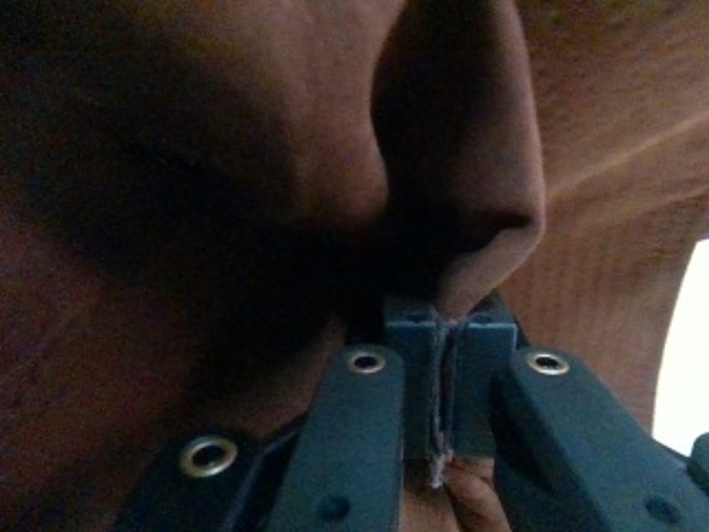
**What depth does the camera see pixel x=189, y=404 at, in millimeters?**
97 mm

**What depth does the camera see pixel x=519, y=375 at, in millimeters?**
73 mm

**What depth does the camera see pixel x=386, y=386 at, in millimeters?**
71 mm

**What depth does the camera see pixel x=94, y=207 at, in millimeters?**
101 mm

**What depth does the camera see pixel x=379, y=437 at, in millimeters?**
61 mm

